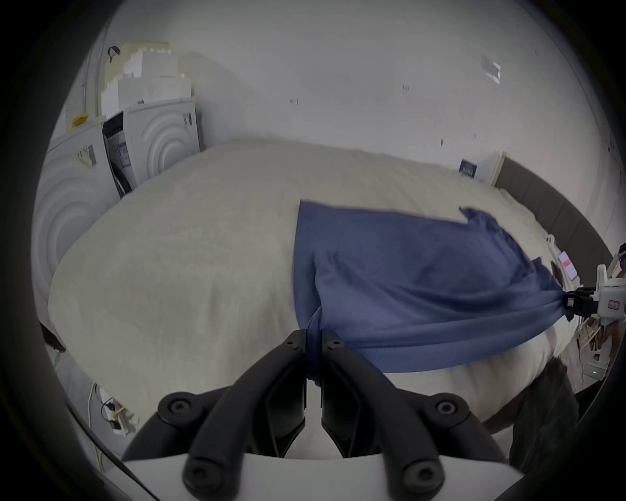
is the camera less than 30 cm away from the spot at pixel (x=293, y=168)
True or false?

false

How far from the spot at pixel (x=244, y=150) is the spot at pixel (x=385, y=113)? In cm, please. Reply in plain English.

The distance of the spot at pixel (x=385, y=113) from the spot at pixel (x=244, y=150) is about 83 cm.

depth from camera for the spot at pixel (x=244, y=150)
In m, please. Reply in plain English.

The z-distance from the camera to the spot at pixel (x=244, y=150) is 0.72 m.

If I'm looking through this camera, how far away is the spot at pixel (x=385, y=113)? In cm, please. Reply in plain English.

The distance between the lens and the spot at pixel (x=385, y=113) is 85 cm.

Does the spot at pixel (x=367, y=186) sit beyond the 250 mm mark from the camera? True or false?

true

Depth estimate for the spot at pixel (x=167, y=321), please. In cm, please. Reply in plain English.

Along the camera's viewing axis, the spot at pixel (x=167, y=321) is 16 cm out.

